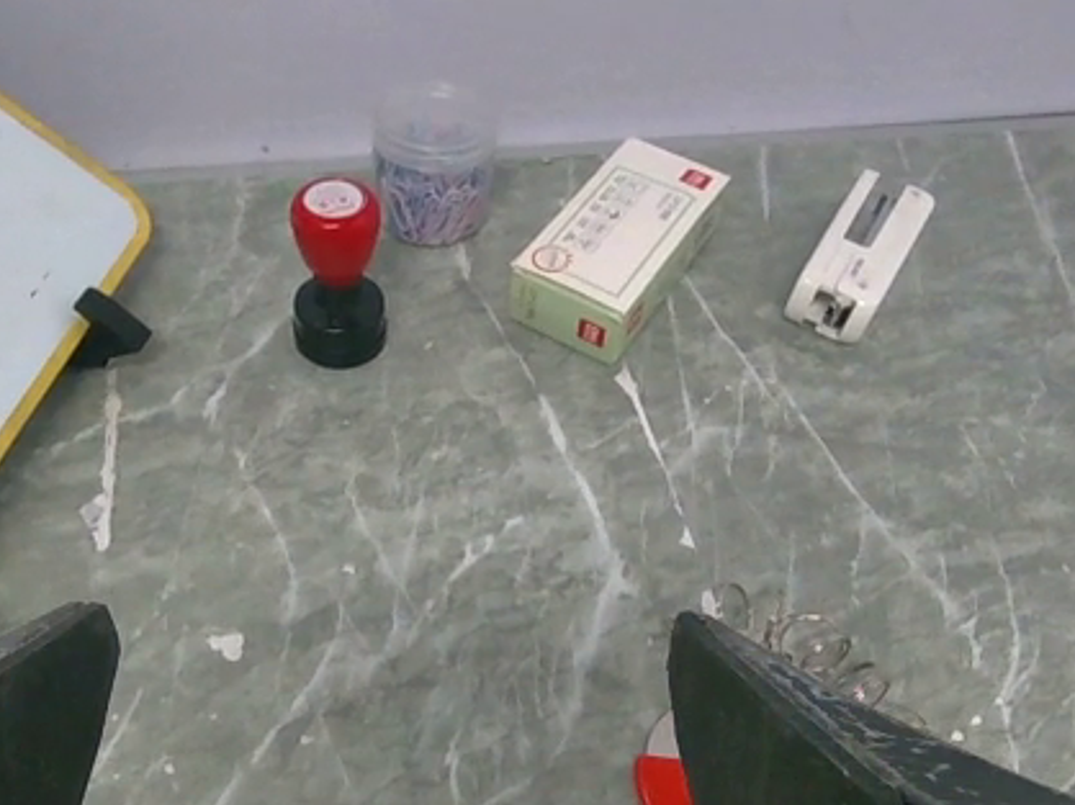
How far back from the lens is the white clip?
A) 10.0 cm
B) 4.8 cm
C) 21.1 cm
D) 44.2 cm
D)

open gripper how much for the white clip?
A) 1.9 cm
B) 3.7 cm
B)

